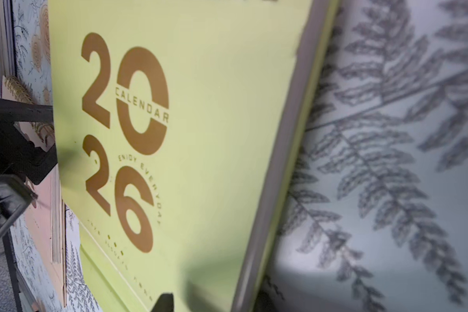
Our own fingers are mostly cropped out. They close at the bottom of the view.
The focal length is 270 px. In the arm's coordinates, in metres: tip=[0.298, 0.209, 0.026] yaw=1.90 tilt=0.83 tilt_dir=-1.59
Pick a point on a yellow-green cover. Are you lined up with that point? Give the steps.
Yellow-green cover: at (175, 70)
Where the gripper would land if it went straight down: (211, 307)
Gap right in the image ~ -0.013 m
Gap up in the image ~ 0.077 m
Image right, in the arm's axes = (cos(yaw), sin(yaw)) = (cos(1.90), sin(1.90)) = (-0.323, 0.946)
Image up, in the arm's axes = (-sin(yaw), cos(yaw)) = (-0.946, -0.323)
Move = gap right * image right + gap up * image up = -0.013 * (-0.323, 0.946) + 0.077 * (-0.946, -0.323) = (-0.069, -0.037) m
Goal = tip + move = (0.298, 0.209) + (-0.069, -0.037) = (0.229, 0.172) m
Distance to move = sqrt((-0.069)**2 + (-0.037)**2) = 0.078 m
Lined up (within 0.02 m)? 0.078 >= 0.02, so no
